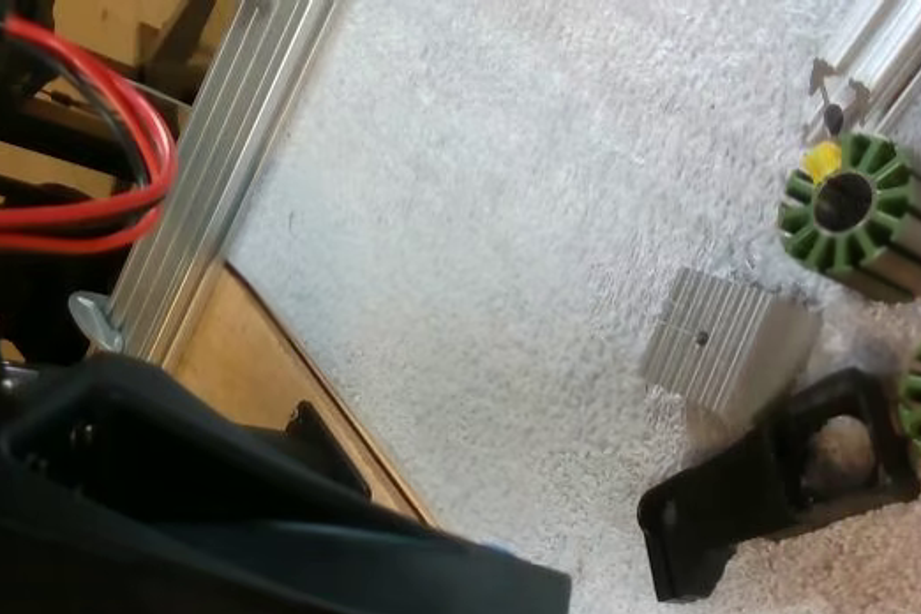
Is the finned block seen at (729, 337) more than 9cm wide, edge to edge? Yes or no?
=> no
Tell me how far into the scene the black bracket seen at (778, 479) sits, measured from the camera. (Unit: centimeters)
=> 33.3cm
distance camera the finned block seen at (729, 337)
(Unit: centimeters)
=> 33.7cm
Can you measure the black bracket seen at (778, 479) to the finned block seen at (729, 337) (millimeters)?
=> 46mm
